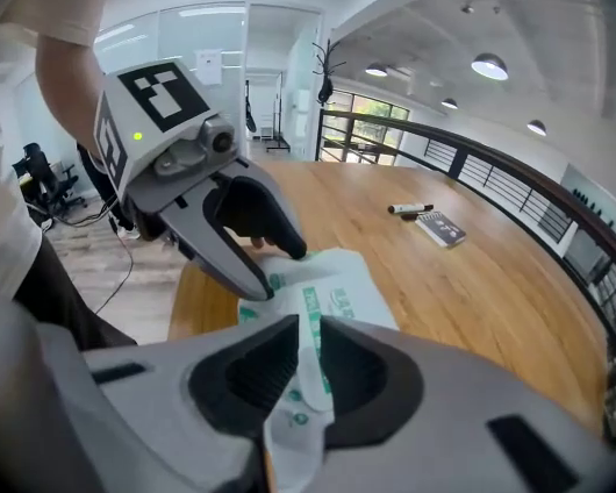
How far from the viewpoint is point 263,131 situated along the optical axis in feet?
14.037

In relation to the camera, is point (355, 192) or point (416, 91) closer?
point (355, 192)

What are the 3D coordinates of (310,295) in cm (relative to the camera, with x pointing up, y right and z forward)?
(-4.1, 0.2, 14.4)

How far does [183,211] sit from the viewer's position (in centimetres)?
10.0

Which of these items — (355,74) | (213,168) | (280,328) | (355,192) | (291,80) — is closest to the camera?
(280,328)

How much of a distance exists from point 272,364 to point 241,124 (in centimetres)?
268.3

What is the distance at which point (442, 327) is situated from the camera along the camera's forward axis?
0.166m

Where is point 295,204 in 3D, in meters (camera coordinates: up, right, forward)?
(0.083, -0.024, 0.334)

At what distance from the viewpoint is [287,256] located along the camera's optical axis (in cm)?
17.7

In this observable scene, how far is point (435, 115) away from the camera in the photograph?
4160mm

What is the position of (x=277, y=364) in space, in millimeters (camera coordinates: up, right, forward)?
(-64, -16, 85)

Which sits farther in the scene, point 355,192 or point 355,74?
point 355,74

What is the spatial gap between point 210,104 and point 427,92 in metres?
6.227

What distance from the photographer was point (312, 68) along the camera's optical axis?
168.9 cm

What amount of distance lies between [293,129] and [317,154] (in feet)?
4.592

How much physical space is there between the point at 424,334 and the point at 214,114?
282 millimetres

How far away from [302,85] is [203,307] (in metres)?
3.202

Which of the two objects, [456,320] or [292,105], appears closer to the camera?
[456,320]

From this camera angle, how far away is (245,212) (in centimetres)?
17.0

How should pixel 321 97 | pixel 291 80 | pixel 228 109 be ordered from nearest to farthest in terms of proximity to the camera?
pixel 321 97, pixel 228 109, pixel 291 80

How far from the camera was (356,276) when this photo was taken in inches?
6.36

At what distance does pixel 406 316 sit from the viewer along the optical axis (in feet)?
0.578

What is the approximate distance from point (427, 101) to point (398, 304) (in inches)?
253.29
